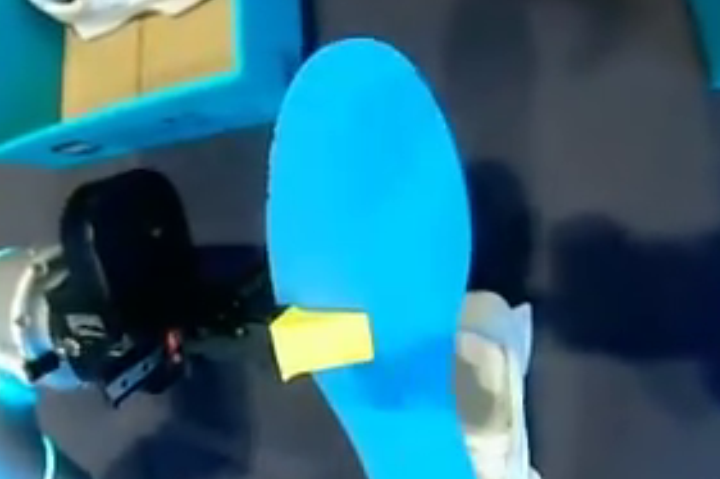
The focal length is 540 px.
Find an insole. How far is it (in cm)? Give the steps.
Location: (375, 254)
Endpoints: (273, 288), (468, 283)
Size in the image = √((468 − 273)² + (288 − 283)²) = 195 px
Physical size ≈ 8.4 cm
Distance = focal length × physical size / size in the image = 540 × 8.4 / 195 = 23.3 cm
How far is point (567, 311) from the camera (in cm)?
44.2
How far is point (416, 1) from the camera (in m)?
0.466
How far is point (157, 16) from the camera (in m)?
0.588
